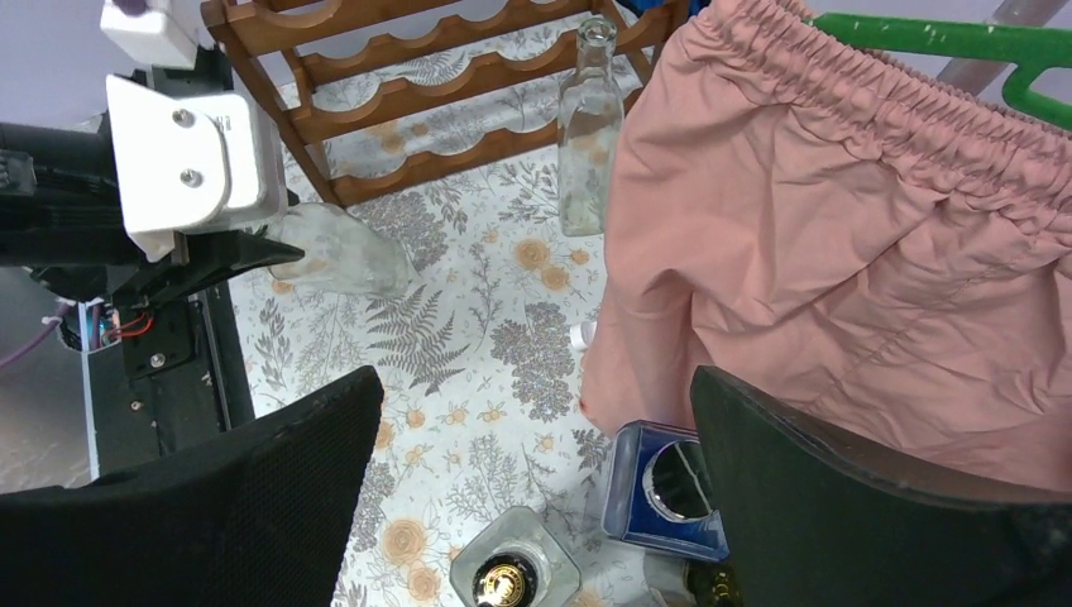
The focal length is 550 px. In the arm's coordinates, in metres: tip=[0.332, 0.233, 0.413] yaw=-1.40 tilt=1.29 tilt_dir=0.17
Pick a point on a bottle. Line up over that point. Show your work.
Bottle: pixel (355, 262)
Going straight down, the gripper lands at: (551, 501)
Gap right in the image ≈ -0.142 m
Gap up in the image ≈ 0.152 m
Image right, in the arm's axes = (cos(yaw), sin(yaw)) = (cos(-1.40), sin(-1.40)) = (0.170, -0.985)
Image up, in the arm's axes = (-sin(yaw), cos(yaw)) = (0.985, 0.170)
Move = gap right × image right + gap up × image up = -0.142 × (0.170, -0.985) + 0.152 × (0.985, 0.170) = (0.126, 0.166) m
Goal = tip + move = (0.332, 0.233) + (0.126, 0.166) = (0.458, 0.399) m
Length of the move = √(0.126² + 0.166²) = 0.208 m
Already lined up (within 0.02 m)? 0.208 ≥ 0.02, so no
